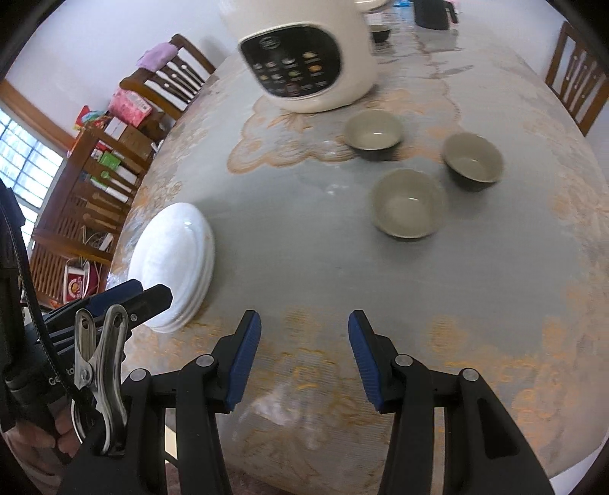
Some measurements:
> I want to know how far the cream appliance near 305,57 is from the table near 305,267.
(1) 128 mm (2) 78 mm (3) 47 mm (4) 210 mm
(4) 210 mm
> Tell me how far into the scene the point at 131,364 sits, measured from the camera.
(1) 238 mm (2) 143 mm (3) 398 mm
(1) 238 mm
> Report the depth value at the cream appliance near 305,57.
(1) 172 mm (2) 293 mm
(1) 172 mm
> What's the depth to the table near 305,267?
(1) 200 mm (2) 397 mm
(1) 200 mm
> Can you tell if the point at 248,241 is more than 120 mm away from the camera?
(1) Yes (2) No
(1) Yes
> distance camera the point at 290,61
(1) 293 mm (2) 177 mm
(2) 177 mm
